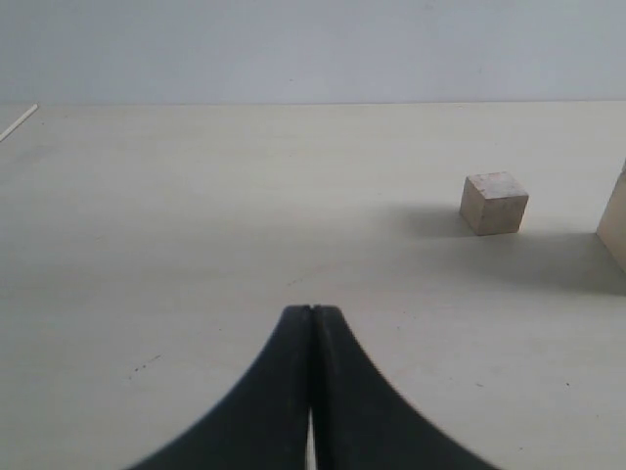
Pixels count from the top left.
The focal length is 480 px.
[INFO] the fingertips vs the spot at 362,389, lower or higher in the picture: higher
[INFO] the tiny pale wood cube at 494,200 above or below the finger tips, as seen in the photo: above
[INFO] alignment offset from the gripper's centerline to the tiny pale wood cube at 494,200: right 153 mm; down 61 mm
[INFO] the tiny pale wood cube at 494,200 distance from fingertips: 330 mm
